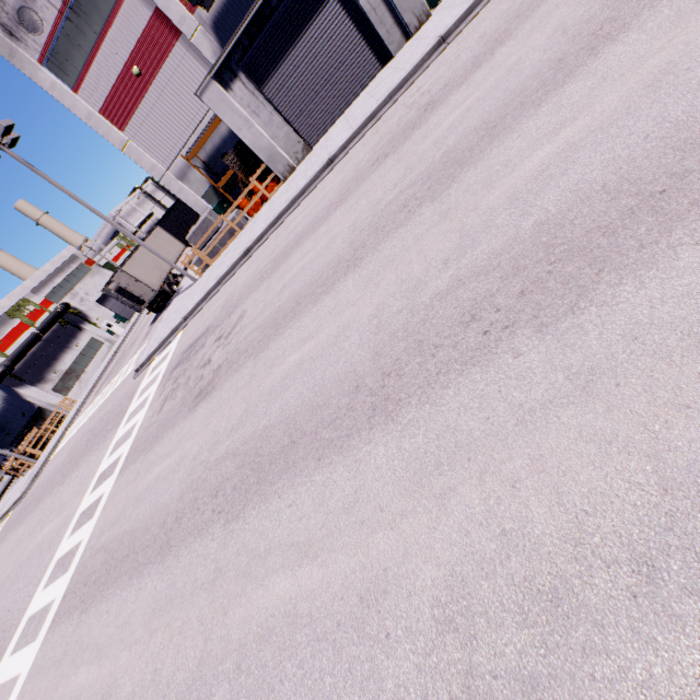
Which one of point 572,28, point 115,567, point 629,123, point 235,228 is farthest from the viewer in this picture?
point 235,228

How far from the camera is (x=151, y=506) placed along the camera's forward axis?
7.61 m

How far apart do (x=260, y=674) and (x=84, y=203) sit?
21.3 meters

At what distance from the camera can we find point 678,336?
249 centimetres

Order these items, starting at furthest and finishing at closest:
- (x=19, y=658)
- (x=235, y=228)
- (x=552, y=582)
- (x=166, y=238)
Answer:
(x=166, y=238)
(x=235, y=228)
(x=19, y=658)
(x=552, y=582)

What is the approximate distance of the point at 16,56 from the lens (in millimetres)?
19422

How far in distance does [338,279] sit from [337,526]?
4789 mm

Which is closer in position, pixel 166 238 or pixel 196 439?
pixel 196 439

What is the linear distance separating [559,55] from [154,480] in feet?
38.3

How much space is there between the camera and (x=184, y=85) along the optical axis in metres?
21.0

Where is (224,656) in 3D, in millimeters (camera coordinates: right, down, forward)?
(-1375, 3368, 3842)

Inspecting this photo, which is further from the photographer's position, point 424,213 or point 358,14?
point 358,14

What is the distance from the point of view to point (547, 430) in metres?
2.77

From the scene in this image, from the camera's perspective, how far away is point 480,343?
3.70 metres

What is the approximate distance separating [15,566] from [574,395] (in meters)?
21.0

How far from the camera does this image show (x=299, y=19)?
46.1 feet

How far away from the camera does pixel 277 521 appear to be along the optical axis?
14.6ft

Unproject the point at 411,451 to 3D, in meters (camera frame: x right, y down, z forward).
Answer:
(0.63, 1.03, 3.57)

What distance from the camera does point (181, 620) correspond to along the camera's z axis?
473 cm

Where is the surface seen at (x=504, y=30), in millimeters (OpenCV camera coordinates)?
(3624, -7491, 8195)

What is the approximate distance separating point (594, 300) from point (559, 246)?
0.87 m

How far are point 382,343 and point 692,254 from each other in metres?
3.19

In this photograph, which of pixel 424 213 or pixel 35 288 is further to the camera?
pixel 35 288
